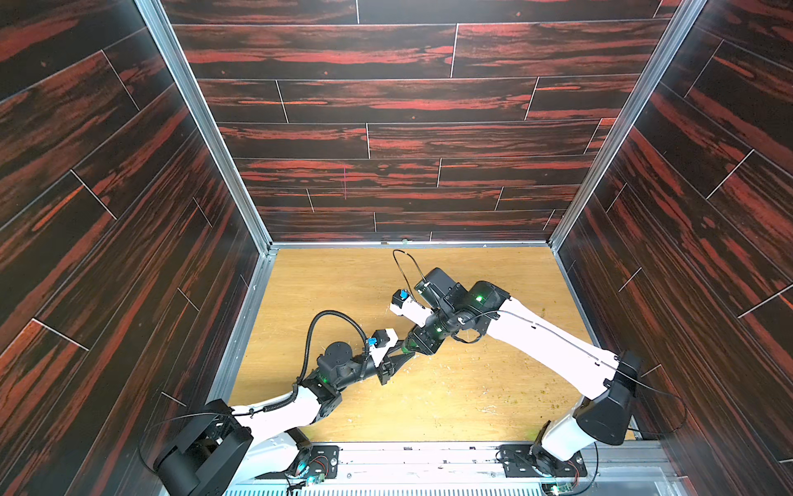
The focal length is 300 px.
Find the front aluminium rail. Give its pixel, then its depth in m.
(365, 468), 0.749 m
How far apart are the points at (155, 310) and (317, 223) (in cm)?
60.7
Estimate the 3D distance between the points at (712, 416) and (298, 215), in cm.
126.9
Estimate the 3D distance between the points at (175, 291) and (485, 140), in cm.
95.1
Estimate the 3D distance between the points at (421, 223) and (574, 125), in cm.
56.4
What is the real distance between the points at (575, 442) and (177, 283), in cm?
96.1
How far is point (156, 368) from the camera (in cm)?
70.5
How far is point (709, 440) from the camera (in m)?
0.654
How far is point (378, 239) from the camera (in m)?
1.252
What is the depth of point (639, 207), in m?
0.826
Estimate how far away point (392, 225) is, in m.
1.180
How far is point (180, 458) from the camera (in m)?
0.430
